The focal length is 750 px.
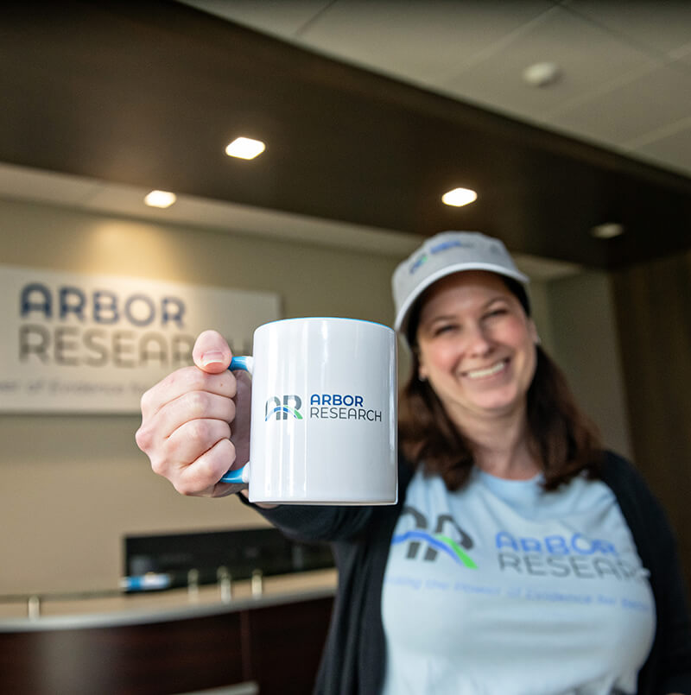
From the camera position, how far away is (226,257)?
15.6 feet

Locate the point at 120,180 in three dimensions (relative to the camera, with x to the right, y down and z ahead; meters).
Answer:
(-0.88, -0.66, 2.96)

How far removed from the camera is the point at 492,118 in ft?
9.84

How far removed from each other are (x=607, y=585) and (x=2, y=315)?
141 inches

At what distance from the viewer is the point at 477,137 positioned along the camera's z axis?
2920 millimetres

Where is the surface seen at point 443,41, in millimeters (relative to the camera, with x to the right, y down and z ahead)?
(321, -1002, 2473)

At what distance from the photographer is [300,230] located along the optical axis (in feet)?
15.7

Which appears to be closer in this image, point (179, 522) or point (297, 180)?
point (297, 180)

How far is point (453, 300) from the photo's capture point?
1337 mm

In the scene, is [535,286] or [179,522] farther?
[535,286]

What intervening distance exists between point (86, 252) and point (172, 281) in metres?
0.52

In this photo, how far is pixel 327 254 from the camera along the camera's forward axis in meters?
5.19

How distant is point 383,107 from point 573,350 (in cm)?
394

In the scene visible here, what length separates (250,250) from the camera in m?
4.86

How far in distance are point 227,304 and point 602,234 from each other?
7.43 feet

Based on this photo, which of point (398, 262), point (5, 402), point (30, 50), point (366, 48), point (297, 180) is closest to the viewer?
point (30, 50)

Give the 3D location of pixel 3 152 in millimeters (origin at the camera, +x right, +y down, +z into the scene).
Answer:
(-1191, -680, 2631)

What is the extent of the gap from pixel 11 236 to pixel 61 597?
7.93 feet

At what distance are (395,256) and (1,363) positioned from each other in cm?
274

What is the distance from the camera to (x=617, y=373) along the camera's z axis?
5.69 metres

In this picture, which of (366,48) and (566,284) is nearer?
(366,48)

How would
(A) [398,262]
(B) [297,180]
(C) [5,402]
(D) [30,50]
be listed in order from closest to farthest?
(D) [30,50] → (B) [297,180] → (C) [5,402] → (A) [398,262]

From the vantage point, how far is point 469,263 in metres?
1.23
